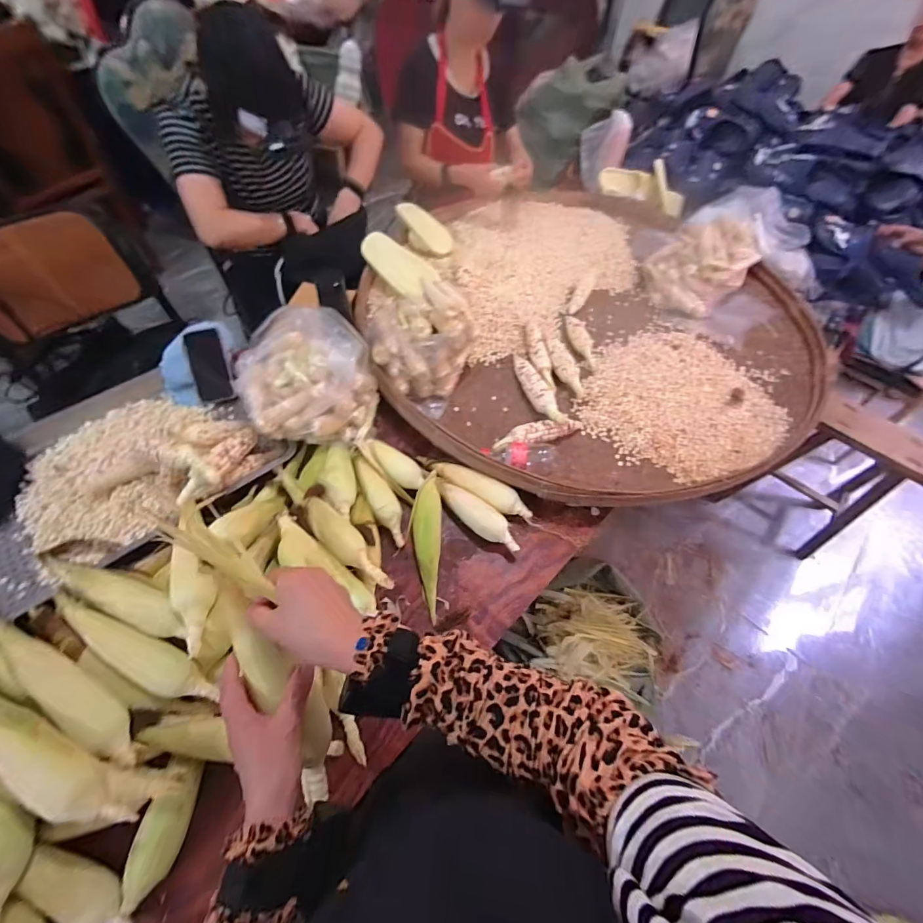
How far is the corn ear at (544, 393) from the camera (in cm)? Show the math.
Endpoints: (515, 354), (562, 424)
True size ≈ 19.9 cm
Size in the image = √((562 - 515)² + (424 - 354)²) = 84 px
Focal length ≈ 410 px
Distance = focal length × true size / size in the image = 410 × 19.9 / 84 = 97.1 cm
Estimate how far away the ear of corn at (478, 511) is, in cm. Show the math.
Endpoints: (437, 486), (519, 548)
True size ≈ 20.4 cm
Size in the image = √((519 - 437)² + (548 - 486)²) = 103 px
Distance = focal length × true size / size in the image = 410 × 20.4 / 103 = 81.2 cm
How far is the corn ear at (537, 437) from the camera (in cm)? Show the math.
Endpoints: (494, 443), (582, 426)
True size ≈ 19.7 cm
Size in the image = √((582 - 494)² + (443 - 426)²) = 90 px
Distance = focal length × true size / size in the image = 410 × 19.7 / 90 = 89.7 cm
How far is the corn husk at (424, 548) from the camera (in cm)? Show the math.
Endpoints: (435, 477), (430, 620)
True size ≈ 26.9 cm
Size in the image = √((435 - 430)² + (620 - 477)²) = 143 px
Distance = focal length × true size / size in the image = 410 × 26.9 / 143 = 77.1 cm
